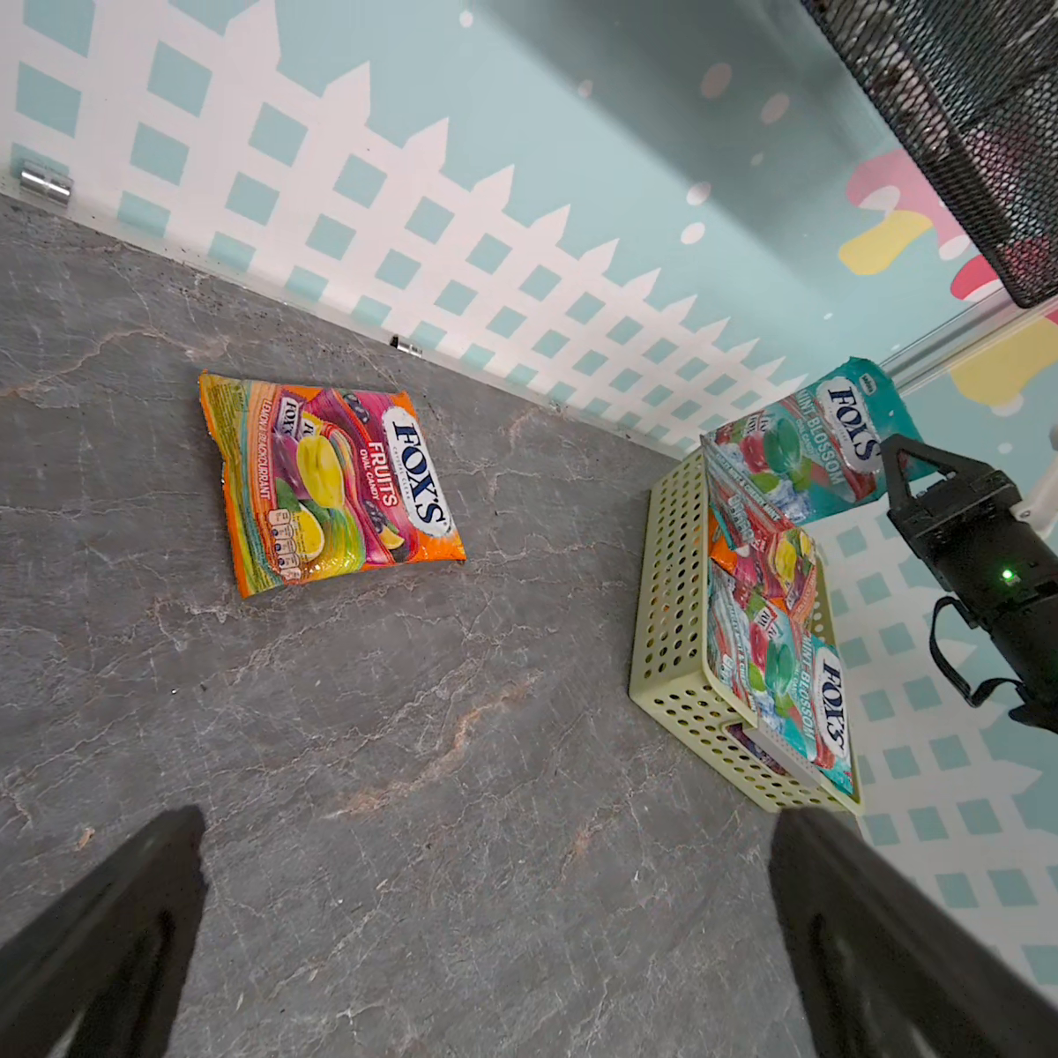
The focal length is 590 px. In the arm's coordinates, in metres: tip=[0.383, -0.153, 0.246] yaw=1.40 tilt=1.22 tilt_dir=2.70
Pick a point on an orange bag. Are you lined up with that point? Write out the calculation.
Orange bag: at (332, 486)
Where the gripper would land if it went straight down: (148, 943)
Error right in the image ~ 0.032 m
Error up in the image ~ 0.229 m
Image right, in the arm's axes = (cos(yaw), sin(yaw)) = (cos(1.40), sin(1.40)) = (0.170, 0.985)
Image up, in the arm's axes = (-sin(yaw), cos(yaw)) = (-0.985, 0.170)
Move = error right * image right + error up * image up = 0.032 * (0.170, 0.985) + 0.229 * (-0.985, 0.170) = (-0.220, 0.070) m
New position = tip + move = (0.383, -0.153) + (-0.220, 0.070) = (0.163, -0.083) m
Distance to move = sqrt((-0.220)**2 + 0.070**2) = 0.231 m
Lined up (within 0.02 m)? 0.231 >= 0.02, so no
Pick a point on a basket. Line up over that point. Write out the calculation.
Basket: at (669, 622)
Where the gripper would land if it went straight down: (148, 943)
Error right in the image ~ 0.331 m
Error up in the image ~ 0.221 m
Image right, in the arm's axes = (cos(yaw), sin(yaw)) = (cos(1.40), sin(1.40)) = (0.170, 0.985)
Image up, in the arm's axes = (-sin(yaw), cos(yaw)) = (-0.985, 0.170)
Move = error right * image right + error up * image up = 0.331 * (0.170, 0.985) + 0.221 * (-0.985, 0.170) = (-0.161, 0.364) m
New position = tip + move = (0.383, -0.153) + (-0.161, 0.364) = (0.222, 0.211) m
Distance to move = sqrt((-0.161)**2 + 0.364**2) = 0.398 m
Lined up before the move (within 0.02 m)? 0.398 >= 0.02, so no
